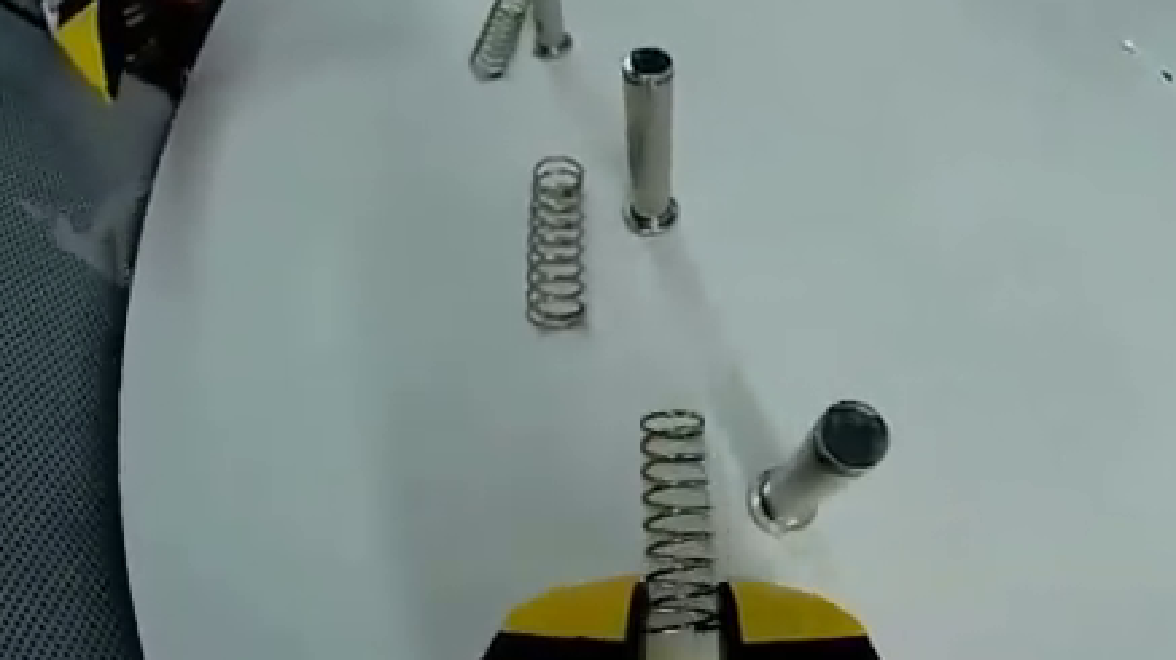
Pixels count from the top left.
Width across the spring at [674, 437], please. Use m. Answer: 0.016 m
